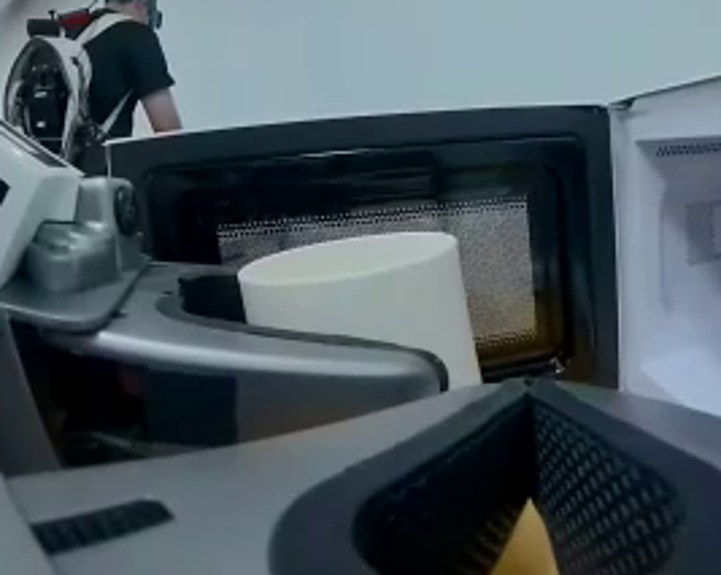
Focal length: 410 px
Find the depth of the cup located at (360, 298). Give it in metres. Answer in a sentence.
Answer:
Along the camera's viewing axis, the cup located at (360, 298) is 0.12 m out.
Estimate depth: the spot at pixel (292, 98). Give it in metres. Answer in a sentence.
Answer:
From the lens, the spot at pixel (292, 98) is about 2.03 m away.
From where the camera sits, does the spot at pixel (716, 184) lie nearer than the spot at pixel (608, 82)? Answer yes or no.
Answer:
Yes.
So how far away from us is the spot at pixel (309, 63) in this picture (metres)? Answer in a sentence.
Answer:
The camera sees the spot at pixel (309, 63) at a depth of 1.94 m.
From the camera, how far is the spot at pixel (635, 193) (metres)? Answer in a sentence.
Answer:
In this image, the depth of the spot at pixel (635, 193) is roughly 0.23 m.
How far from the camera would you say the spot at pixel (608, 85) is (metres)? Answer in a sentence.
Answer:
The distance between the lens and the spot at pixel (608, 85) is 1.28 m.
